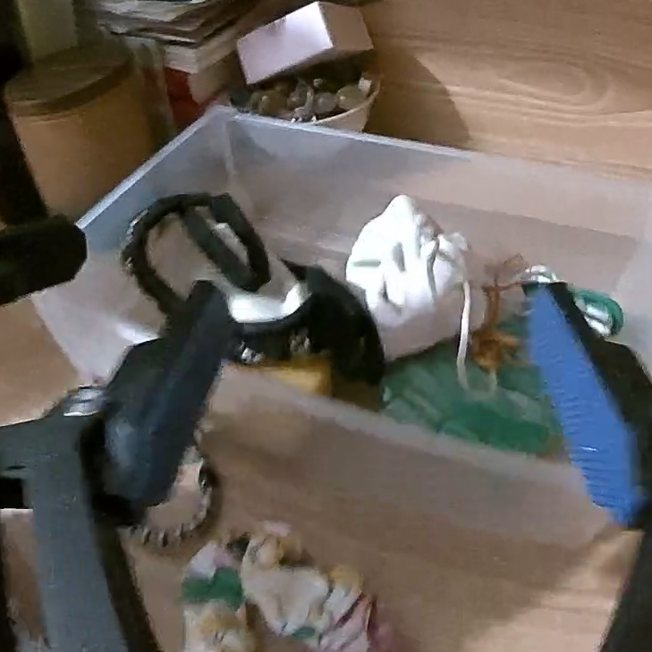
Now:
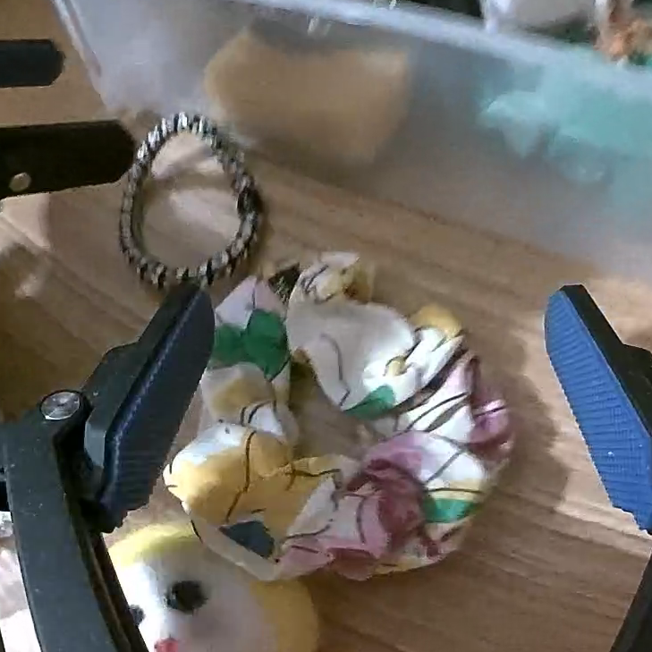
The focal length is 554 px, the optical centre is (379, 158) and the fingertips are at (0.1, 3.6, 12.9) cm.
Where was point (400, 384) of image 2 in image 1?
[320, 621]
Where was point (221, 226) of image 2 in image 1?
[187, 496]
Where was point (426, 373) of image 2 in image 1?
[338, 613]
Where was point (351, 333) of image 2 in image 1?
[286, 588]
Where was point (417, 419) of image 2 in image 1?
[332, 641]
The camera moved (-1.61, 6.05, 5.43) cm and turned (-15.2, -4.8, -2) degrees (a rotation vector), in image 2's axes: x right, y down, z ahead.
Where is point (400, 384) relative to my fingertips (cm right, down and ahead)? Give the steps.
Same point in image 1: (320, 621)
Lens distortion: too large to triangulate
Estimated depth ≈ 11.4 cm
Right of the camera ≈ 0.5 cm
Down from the camera ≈ 4.9 cm
From the fingertips = (right, down, depth) - fingertips = (0.5, 4.9, 11.4) - (0.1, 3.6, 12.9) = (0.4, 1.3, -1.5) cm
Between the fingers? yes
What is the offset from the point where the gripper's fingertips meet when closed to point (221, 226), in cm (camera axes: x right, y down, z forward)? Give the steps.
Same point in image 1: (187, 496)
Lens distortion: too large to triangulate
Estimated depth ≈ 17.3 cm
Right of the camera ≈ -5.1 cm
Down from the camera ≈ 2.2 cm
From the fingertips = (right, down, depth) - fingertips = (-5.1, 2.2, 17.3) - (0.1, 3.6, 12.9) = (-5.2, -1.4, 4.4) cm
Between the fingers? no
